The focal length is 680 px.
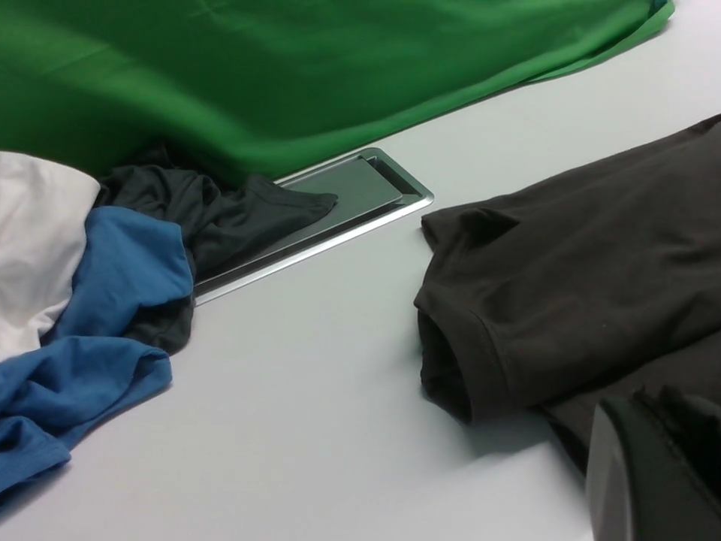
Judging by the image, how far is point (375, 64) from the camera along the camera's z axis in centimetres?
66.4

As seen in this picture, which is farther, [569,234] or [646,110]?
[646,110]

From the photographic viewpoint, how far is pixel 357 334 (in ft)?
1.604

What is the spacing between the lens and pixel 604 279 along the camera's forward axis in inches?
17.17

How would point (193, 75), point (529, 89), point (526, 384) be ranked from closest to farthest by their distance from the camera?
point (526, 384)
point (193, 75)
point (529, 89)

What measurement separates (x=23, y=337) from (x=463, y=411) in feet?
1.006

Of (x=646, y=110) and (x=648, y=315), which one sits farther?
(x=646, y=110)

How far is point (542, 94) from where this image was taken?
0.719 metres

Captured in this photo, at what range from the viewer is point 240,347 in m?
0.500

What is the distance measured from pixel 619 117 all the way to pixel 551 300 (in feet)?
1.014

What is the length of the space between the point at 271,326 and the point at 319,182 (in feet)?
0.618

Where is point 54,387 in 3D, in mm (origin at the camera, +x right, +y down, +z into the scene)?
(-203, 78, 462)

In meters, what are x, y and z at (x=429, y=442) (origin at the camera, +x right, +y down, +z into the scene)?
(0.042, 0.104, 0.409)

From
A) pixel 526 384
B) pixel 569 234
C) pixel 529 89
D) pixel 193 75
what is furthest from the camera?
pixel 529 89

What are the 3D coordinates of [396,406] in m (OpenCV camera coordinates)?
(0.023, 0.087, 0.434)

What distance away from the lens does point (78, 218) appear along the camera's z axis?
19.89 inches

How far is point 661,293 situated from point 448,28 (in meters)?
0.385

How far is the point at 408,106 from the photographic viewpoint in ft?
2.309

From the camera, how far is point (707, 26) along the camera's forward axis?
0.776 metres

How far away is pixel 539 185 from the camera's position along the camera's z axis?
1.851 feet

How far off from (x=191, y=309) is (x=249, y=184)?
153 mm

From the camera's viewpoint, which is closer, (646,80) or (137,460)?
(137,460)

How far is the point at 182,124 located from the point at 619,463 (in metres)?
0.564
